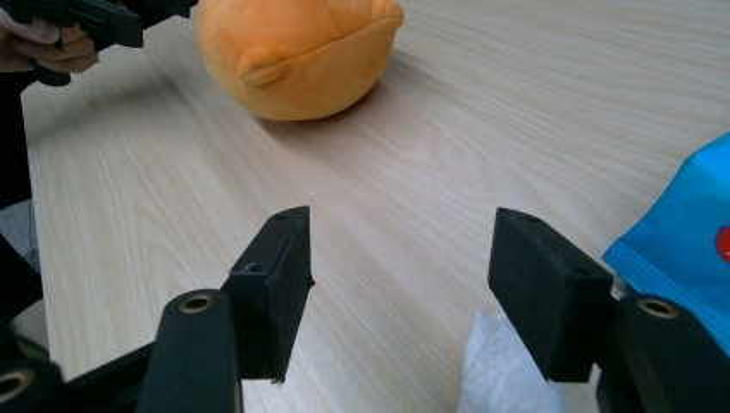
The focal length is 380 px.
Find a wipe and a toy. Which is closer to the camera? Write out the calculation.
Wipe: at (670, 255), depth ≈ 12.8 cm
Toy: at (295, 54), depth ≈ 21.3 cm
Depths: 12.8 < 21.3
Closer to the camera: wipe
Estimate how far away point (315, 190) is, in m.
0.24
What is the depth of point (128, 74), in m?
0.42
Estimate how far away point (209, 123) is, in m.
0.32
